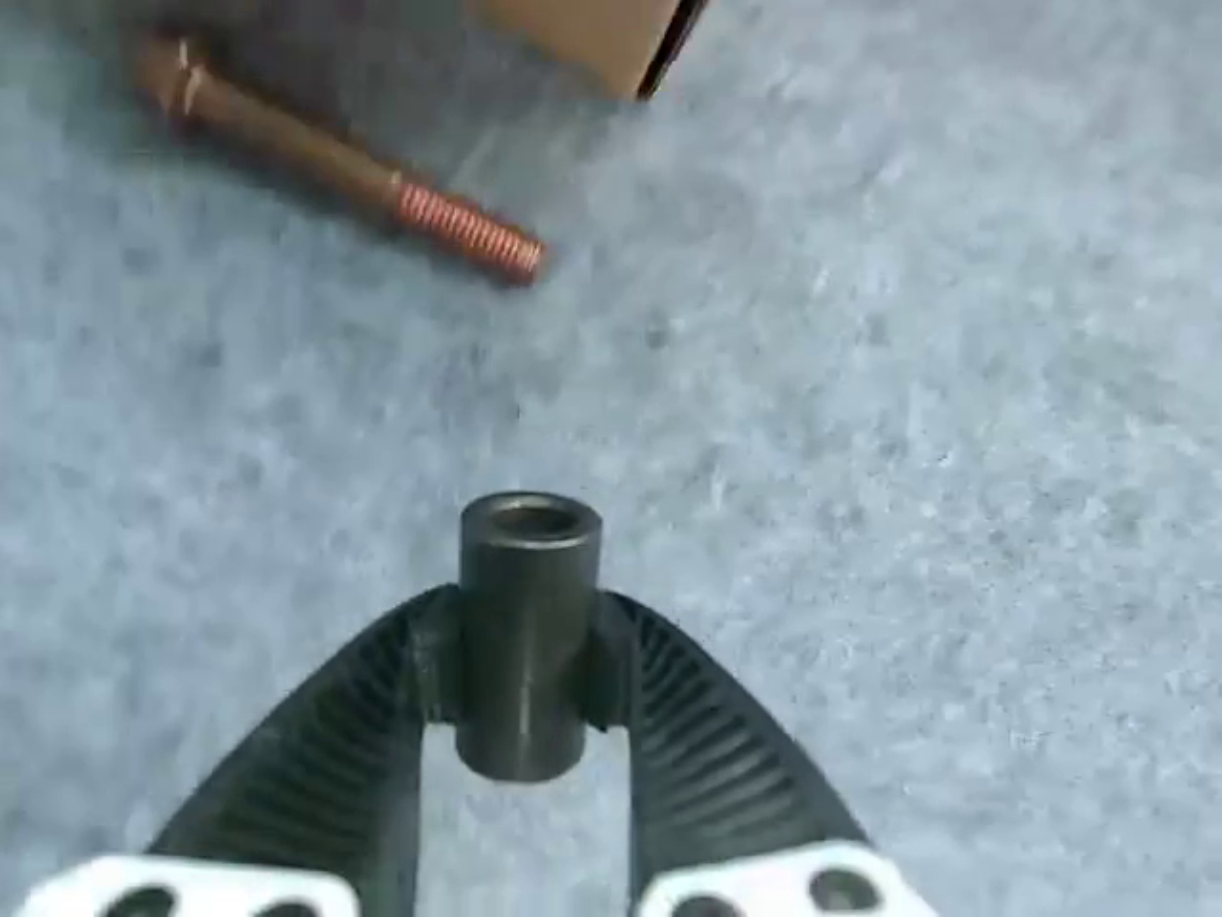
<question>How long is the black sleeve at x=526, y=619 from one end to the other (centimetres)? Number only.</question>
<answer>4</answer>
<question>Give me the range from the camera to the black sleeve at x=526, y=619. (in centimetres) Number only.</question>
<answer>11</answer>
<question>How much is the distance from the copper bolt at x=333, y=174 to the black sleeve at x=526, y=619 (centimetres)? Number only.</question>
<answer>9</answer>
